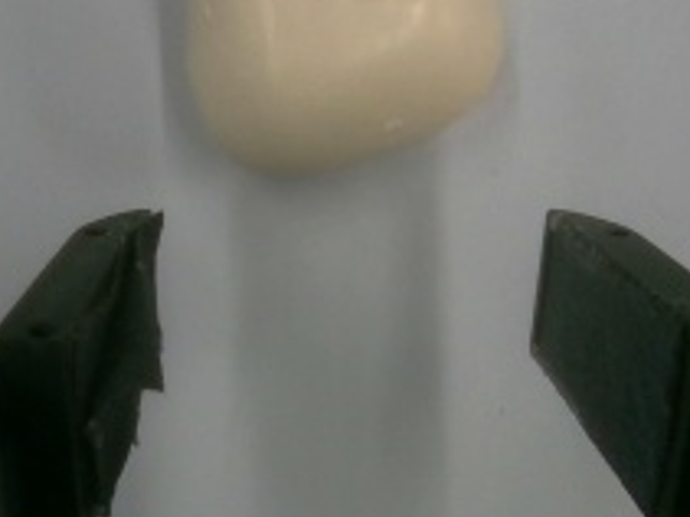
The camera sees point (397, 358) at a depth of 14.1 centimetres.
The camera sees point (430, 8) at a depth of 10.1 centimetres.
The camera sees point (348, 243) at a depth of 13.7 centimetres.
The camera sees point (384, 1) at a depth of 10.0 centimetres.
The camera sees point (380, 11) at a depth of 10.0 centimetres.
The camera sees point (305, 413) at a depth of 14.0 centimetres.
